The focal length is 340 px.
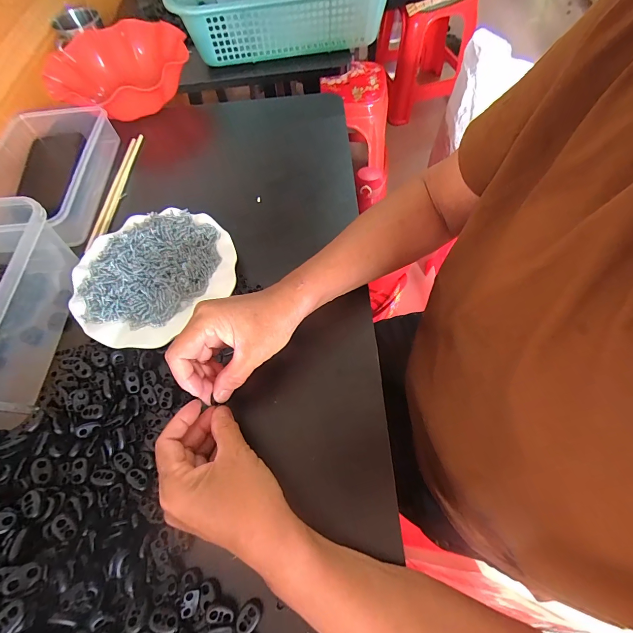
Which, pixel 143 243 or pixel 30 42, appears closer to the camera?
pixel 143 243

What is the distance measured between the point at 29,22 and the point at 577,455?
3.329 feet

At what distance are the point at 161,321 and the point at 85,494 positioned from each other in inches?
6.71

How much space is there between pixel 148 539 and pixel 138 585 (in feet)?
0.10

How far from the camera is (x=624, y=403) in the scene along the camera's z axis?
0.16m

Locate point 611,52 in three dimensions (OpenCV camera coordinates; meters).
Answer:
(0.162, -0.145, 0.185)

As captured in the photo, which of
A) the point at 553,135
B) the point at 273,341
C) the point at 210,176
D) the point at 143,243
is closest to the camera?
the point at 553,135

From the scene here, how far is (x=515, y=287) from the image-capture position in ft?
0.78

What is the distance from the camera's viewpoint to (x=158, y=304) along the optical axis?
1.264ft

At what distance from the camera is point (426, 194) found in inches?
13.76

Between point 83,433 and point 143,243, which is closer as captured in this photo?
point 83,433

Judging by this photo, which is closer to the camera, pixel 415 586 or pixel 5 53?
pixel 415 586

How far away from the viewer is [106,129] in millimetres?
520

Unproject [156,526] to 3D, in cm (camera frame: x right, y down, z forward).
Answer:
(-13.3, 17.5, 28.1)

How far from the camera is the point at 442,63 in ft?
6.08

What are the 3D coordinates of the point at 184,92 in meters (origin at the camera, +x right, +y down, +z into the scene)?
(-0.251, -0.425, 0.642)

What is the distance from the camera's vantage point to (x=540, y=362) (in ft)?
0.69

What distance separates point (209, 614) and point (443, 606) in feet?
0.55

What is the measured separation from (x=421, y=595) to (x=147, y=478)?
0.764ft

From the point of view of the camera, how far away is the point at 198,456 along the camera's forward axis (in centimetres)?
28.9

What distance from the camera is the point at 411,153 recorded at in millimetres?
1818

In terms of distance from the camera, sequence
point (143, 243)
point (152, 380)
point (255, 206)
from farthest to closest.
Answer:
point (255, 206) → point (143, 243) → point (152, 380)
